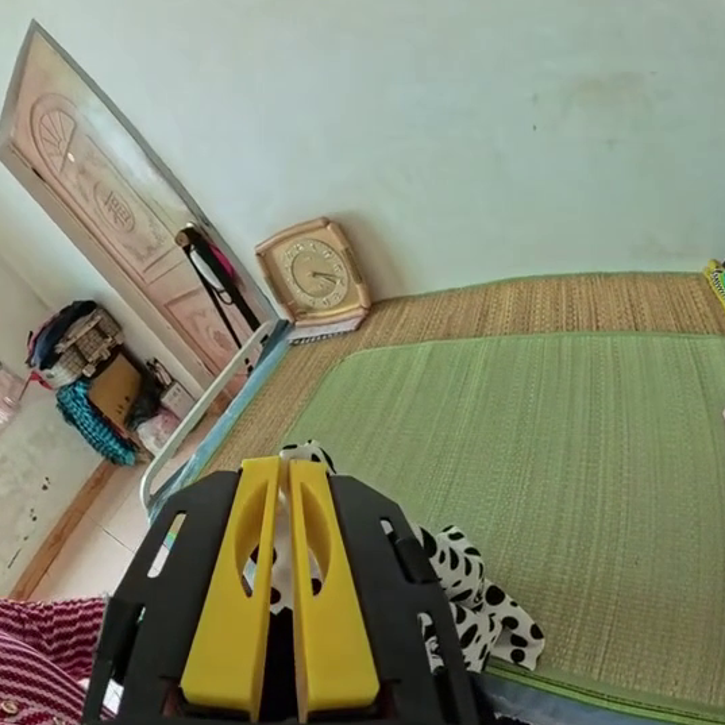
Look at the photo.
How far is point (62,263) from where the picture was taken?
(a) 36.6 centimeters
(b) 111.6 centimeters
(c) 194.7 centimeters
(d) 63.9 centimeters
c
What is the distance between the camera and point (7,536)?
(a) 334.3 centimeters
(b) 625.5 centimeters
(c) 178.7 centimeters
c
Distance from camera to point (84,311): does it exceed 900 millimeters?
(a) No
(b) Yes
b
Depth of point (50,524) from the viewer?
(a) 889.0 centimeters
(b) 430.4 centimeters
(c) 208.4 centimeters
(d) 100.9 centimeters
c
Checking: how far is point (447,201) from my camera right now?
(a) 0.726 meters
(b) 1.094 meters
b
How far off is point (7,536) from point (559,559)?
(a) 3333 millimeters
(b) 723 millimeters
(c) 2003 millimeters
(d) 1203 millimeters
a
